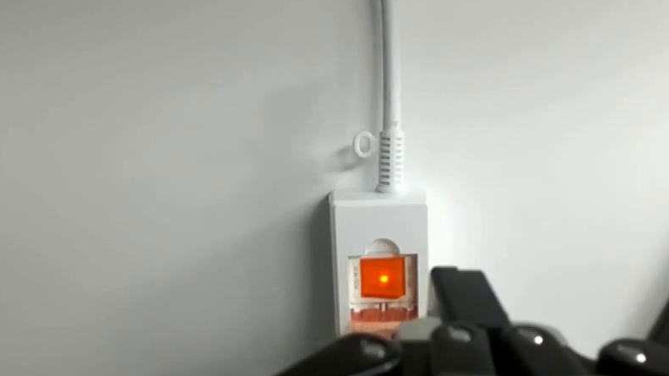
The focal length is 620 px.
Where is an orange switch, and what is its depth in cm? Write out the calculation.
Position in the image: (381, 269)
Edge pixels: (361, 277), (405, 277)
Apparent size = 405 - 361 = 44 px
Real size ≈ 2.2 cm
Depth = focal length · real size / apparent size = 620 · 2.2 / 44 = 31.0 cm
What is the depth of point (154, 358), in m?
0.349
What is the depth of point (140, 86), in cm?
31.1
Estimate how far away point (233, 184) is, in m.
0.323
